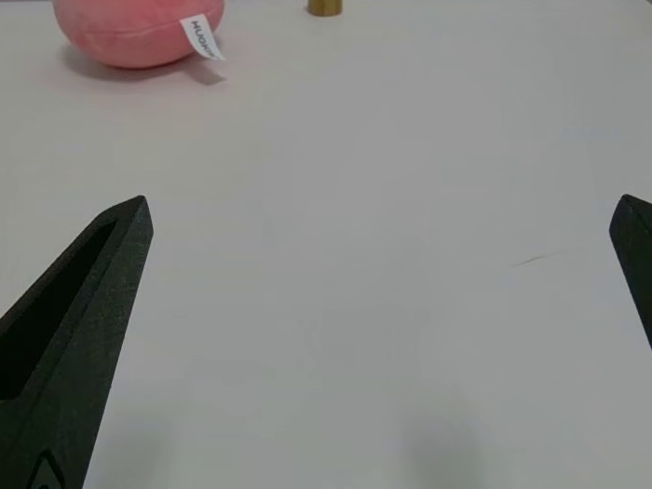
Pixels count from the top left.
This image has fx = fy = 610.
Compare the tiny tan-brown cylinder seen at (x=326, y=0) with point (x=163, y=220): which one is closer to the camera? Point (x=163, y=220).
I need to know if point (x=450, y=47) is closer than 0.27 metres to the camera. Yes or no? No.
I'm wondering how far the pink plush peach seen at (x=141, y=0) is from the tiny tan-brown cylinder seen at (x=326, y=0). ~0.189 metres.
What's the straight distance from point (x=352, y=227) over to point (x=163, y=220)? ~0.098 metres.
